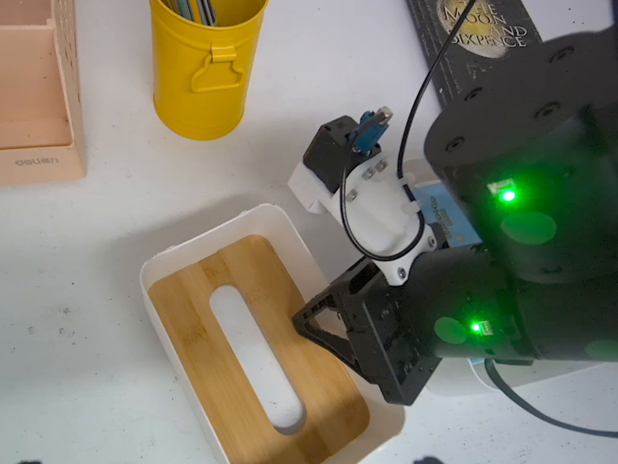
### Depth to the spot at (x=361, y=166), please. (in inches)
About 9.0 in from the camera.

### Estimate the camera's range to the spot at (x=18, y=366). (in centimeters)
About 23.2 cm from the camera.

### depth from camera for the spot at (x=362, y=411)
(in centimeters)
Roughly 30.2 cm.

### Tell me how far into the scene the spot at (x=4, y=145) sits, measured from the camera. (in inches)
The depth is 11.3 in.

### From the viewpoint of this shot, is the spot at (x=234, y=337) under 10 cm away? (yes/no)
No.

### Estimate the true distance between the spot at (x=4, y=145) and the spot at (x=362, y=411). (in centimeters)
They're about 36.1 cm apart.

